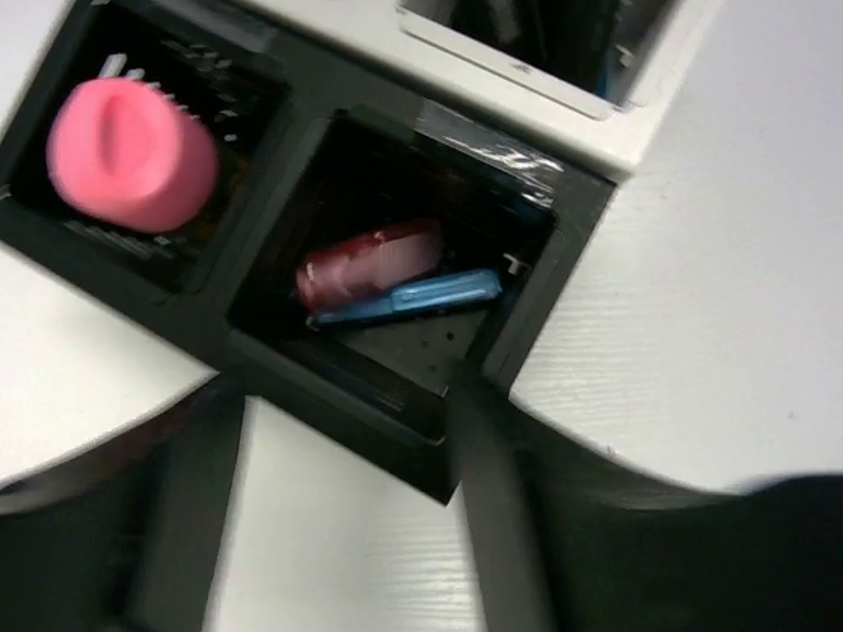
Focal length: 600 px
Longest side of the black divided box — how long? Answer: Probably 18.4 cm.
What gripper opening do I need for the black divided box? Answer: I'd estimate 10.5 cm.
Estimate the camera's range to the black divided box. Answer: Close to 20.7 cm.
